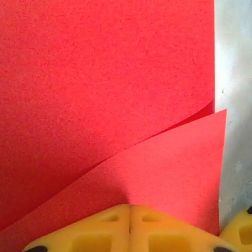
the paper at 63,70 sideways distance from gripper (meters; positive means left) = 0.017
